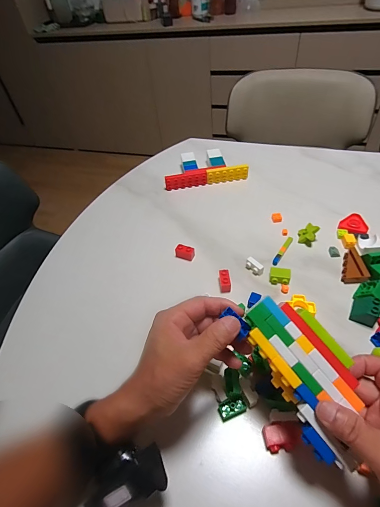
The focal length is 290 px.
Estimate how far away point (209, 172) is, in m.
0.668
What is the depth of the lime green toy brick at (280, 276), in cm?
47.2
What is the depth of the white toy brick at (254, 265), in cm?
49.1
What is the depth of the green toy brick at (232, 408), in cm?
34.9
